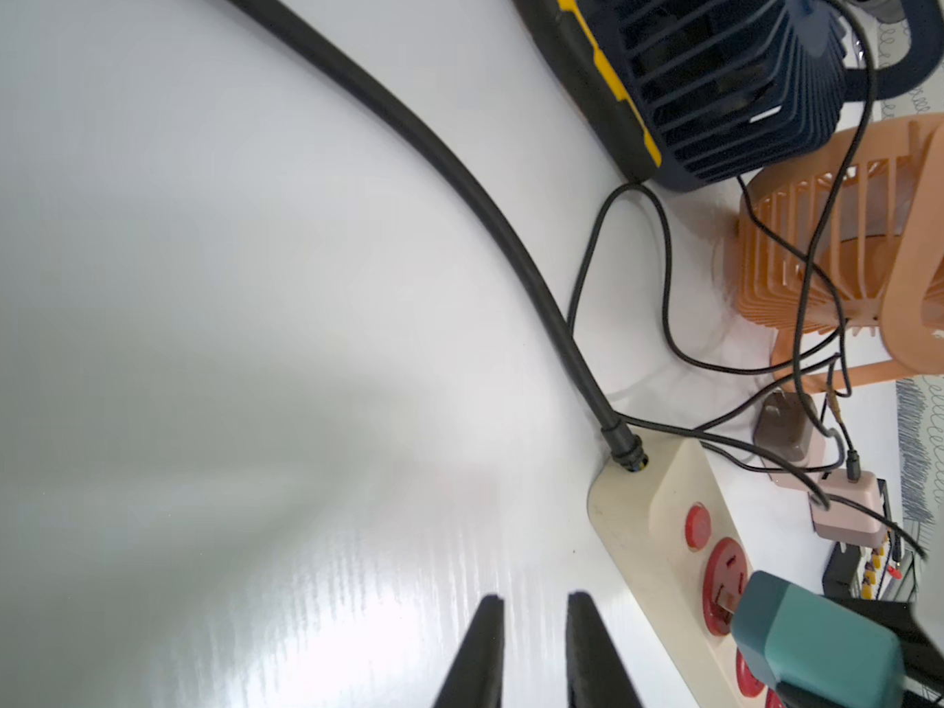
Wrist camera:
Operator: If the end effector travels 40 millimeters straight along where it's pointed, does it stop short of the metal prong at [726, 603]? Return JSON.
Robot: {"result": true}
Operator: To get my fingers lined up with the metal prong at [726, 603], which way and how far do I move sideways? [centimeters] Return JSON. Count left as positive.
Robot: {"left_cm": -7.6}
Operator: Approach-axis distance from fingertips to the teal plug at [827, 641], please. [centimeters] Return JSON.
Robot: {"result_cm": 3.2}
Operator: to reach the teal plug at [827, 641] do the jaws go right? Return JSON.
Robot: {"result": true}
